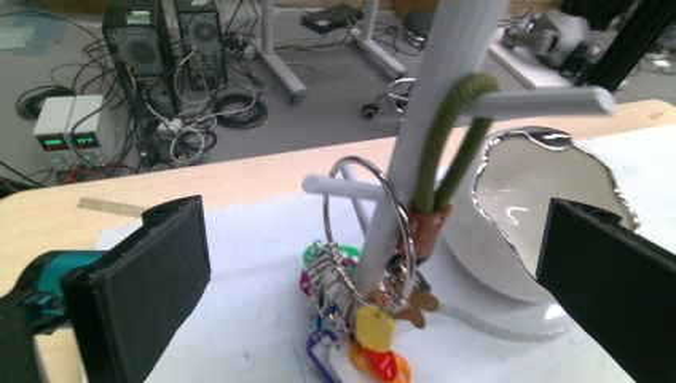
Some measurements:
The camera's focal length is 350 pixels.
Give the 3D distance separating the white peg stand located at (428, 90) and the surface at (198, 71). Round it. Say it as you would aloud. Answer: one hundred fifty-five centimetres
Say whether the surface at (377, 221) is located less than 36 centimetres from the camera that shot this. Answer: yes
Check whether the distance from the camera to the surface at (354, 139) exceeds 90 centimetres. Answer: yes
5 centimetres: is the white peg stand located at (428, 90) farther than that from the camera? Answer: yes
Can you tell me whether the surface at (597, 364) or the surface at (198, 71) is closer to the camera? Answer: the surface at (597, 364)
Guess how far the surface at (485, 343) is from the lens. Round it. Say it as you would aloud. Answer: twenty-six centimetres
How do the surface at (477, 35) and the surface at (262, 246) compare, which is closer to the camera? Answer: the surface at (477, 35)
